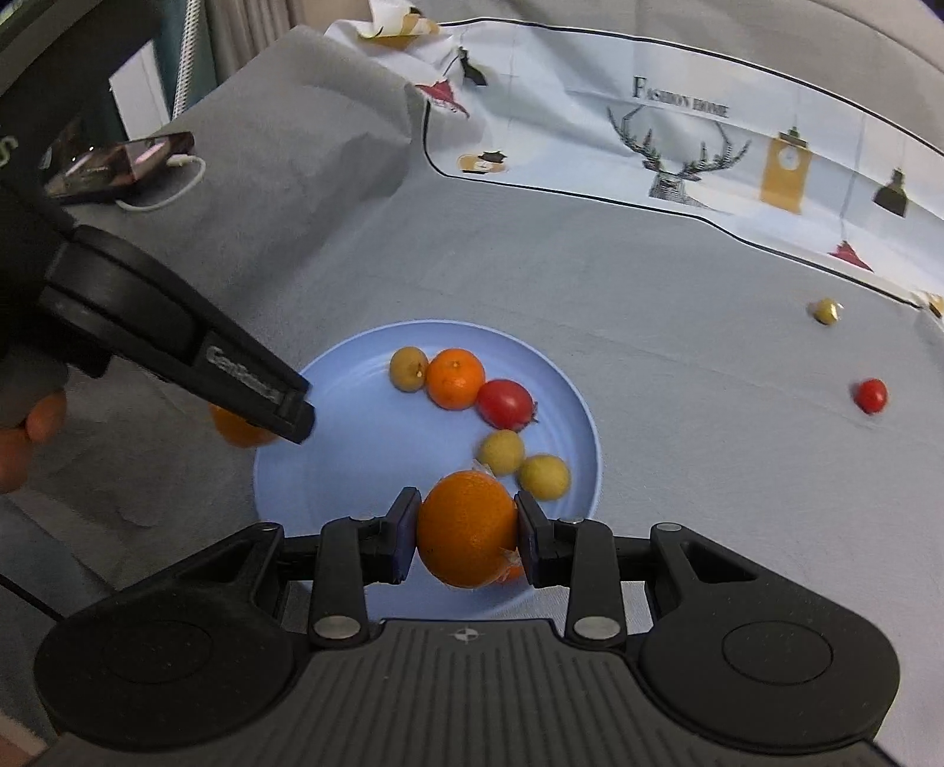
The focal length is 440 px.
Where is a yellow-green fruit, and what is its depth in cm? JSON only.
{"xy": [502, 448], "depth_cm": 24.2}
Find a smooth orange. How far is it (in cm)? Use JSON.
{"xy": [466, 523], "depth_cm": 11.7}
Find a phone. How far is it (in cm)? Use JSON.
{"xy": [133, 169], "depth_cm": 20.7}
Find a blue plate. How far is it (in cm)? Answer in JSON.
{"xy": [378, 441], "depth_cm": 26.5}
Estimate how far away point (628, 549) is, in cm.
9.0
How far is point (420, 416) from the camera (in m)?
0.276
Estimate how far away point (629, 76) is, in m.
0.410
